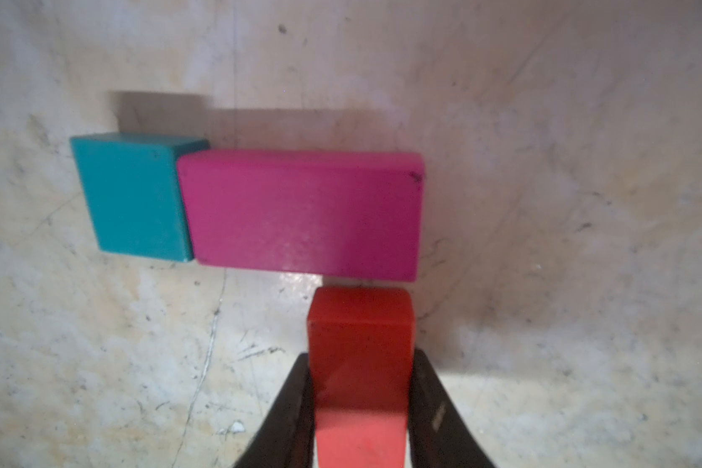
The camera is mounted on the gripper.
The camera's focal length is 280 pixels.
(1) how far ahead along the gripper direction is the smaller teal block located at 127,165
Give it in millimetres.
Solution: 8 mm.
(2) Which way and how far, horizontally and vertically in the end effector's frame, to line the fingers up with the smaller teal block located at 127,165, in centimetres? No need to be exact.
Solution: 6 cm left; 7 cm up.
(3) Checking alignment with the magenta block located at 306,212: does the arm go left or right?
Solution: Left.
